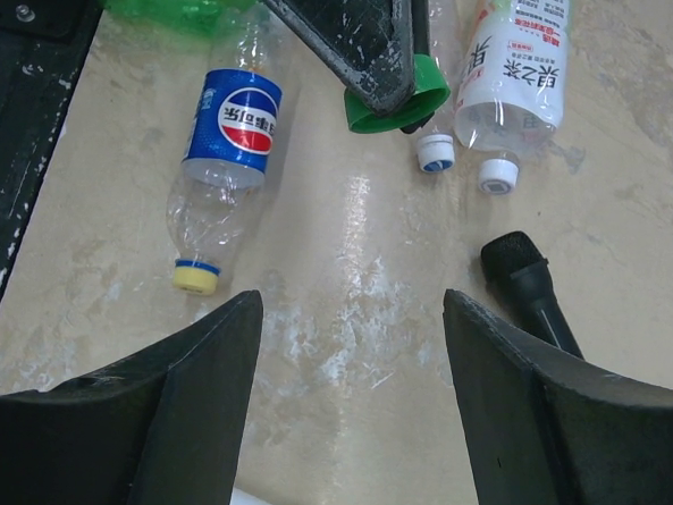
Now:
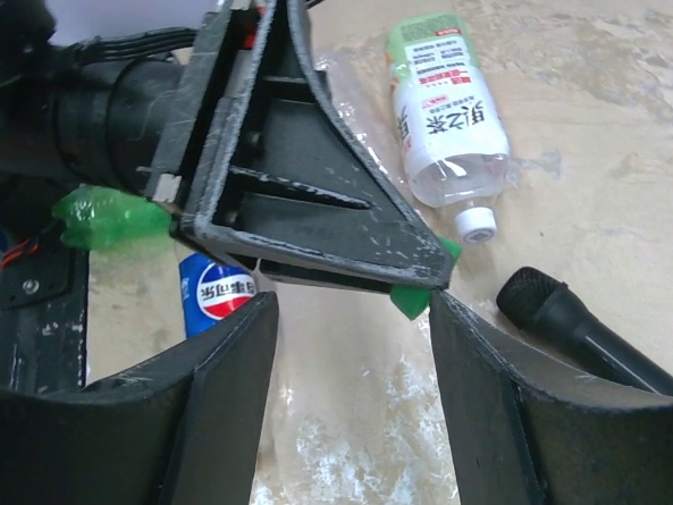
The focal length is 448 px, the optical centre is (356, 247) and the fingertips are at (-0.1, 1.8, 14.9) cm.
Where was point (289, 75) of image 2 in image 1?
out of view
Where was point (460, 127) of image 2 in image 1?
[530, 83]
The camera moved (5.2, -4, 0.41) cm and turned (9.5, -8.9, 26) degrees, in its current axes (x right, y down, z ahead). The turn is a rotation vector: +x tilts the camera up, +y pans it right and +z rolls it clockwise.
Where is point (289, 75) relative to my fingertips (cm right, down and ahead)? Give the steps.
In image 1: out of view, so can't triangulate
Estimated depth ≈ 16.3 cm
Right of the camera = (x - centre x) × depth / focal length = (289 - 356) × 16.3 / 448 = -2.4 cm
Down from the camera = (y - centre y) × depth / focal length = (75 - 247) × 16.3 / 448 = -6.3 cm
From the fingertips = (right, down, depth) - fingertips = (-2.4, -6.3, 16.3) - (-0.1, 1.8, 14.9) = (-2.3, -8.1, 1.4) cm
Between the fingers? no
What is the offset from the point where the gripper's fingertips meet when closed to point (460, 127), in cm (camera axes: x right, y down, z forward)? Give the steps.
In image 1: (530, 83)
Lens distortion: small
Corrected for the turn = (530, 83) rotated by (-9.5, 8.9, -26) degrees = (524, 80)
Parallax in x = 524 - 460 = 64 px
Pixels from centre = 524 - 356 = 168 px
Depth = (focal length × move right - pixels from centre × move ahead) / parallax = (448 × 5.2 - 168 × 0.41) / 64 = (2329.6 - 68.88) / 64 = 2260.72 / 64 = 35.3 cm
Right of the camera = (x - centre x) × depth / focal length = (460 - 356) × 35.3 / 448 = 8.2 cm
Down from the camera = (y - centre y) × depth / focal length = (127 - 247) × 35.3 / 448 = -9.5 cm
From the fingertips = (right, down, depth) - fingertips = (8.2, -9.5, 35.3) - (-0.1, 1.8, 14.9) = (8.3, -11.3, 20.4) cm
Between the fingers? no
